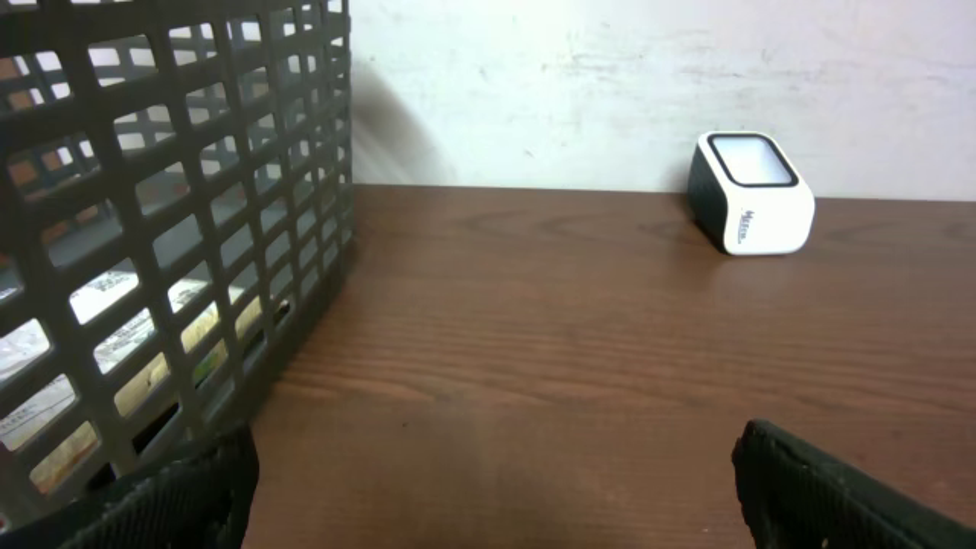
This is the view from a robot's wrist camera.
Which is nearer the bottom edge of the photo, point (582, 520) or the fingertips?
point (582, 520)
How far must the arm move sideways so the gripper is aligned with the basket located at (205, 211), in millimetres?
left: 125 mm
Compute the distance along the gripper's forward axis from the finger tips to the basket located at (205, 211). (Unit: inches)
5.3 in
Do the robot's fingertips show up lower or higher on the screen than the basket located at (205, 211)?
lower
